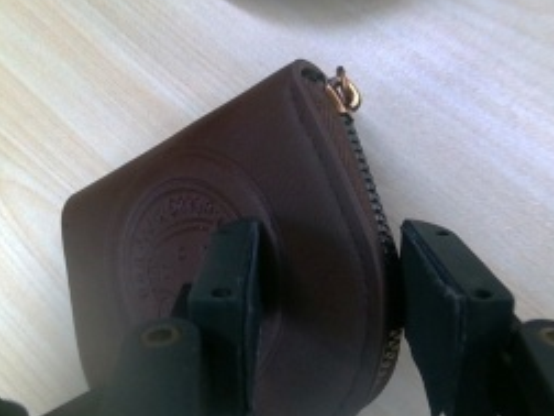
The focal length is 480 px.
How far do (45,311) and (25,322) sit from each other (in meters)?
0.01

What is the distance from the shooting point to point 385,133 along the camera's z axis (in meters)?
0.15

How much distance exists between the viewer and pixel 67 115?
0.602 ft

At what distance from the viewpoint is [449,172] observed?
0.476ft

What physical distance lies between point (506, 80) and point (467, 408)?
0.334ft

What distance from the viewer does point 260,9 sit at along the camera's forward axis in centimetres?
16.0

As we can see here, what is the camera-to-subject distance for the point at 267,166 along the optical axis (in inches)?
5.01

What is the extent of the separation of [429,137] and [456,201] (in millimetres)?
21

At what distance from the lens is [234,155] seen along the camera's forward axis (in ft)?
0.42

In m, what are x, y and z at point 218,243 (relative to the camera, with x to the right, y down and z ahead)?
(-0.011, 0.007, 0.093)

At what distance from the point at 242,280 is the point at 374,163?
3.36 inches

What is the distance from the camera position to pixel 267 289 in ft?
0.36

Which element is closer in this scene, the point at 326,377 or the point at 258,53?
the point at 326,377

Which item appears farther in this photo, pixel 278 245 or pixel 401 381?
pixel 401 381

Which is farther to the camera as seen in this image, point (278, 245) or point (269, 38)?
point (269, 38)

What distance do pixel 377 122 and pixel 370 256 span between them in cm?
6.6

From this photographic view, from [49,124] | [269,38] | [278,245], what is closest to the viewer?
[278,245]

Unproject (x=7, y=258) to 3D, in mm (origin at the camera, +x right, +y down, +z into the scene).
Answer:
(-109, 21, 194)

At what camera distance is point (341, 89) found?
5.83 inches

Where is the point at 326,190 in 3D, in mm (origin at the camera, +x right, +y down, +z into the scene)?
(12, -4, 121)

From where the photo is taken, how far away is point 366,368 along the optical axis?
3.99 inches

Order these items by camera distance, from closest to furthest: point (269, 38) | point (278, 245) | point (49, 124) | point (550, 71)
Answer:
point (278, 245) < point (550, 71) < point (269, 38) < point (49, 124)
